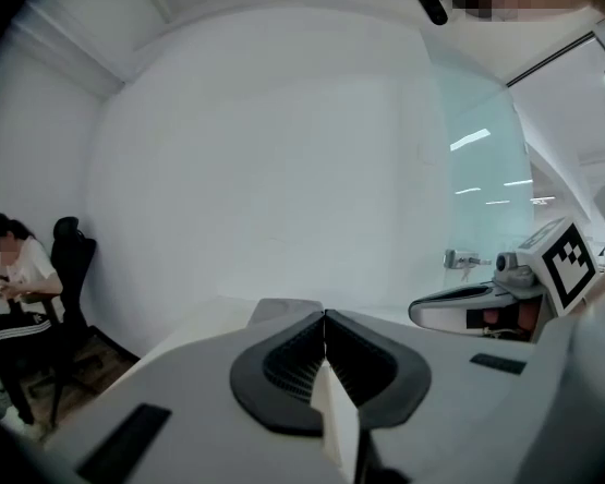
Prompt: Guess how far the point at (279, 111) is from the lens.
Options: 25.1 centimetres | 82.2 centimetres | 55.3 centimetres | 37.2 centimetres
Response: 55.3 centimetres

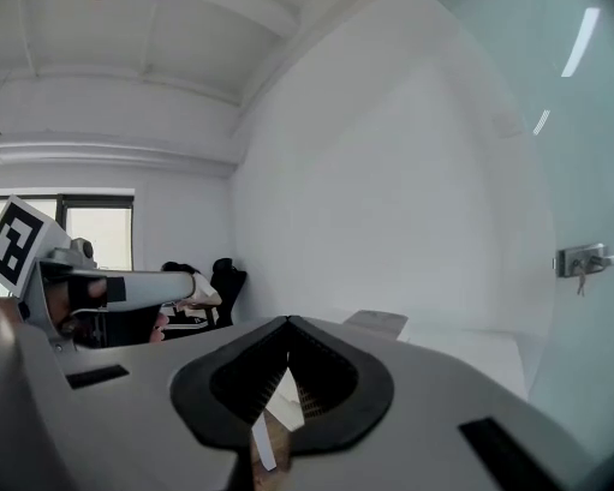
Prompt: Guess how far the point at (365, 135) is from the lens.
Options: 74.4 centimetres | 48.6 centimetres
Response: 74.4 centimetres

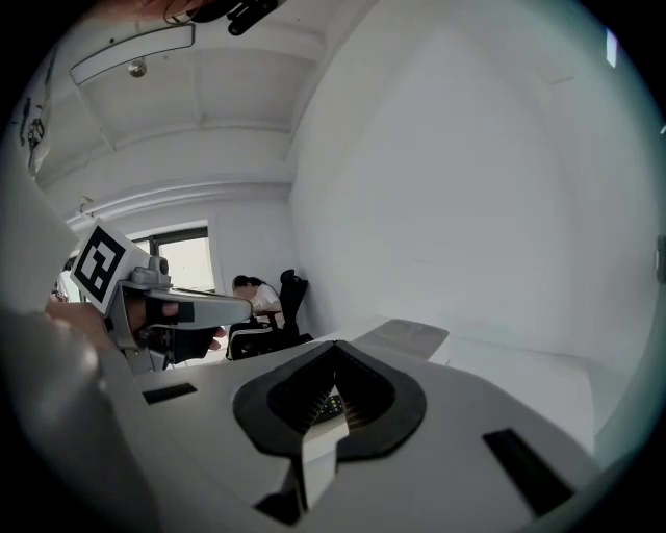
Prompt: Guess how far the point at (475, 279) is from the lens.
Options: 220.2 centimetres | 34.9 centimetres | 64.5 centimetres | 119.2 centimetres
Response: 34.9 centimetres

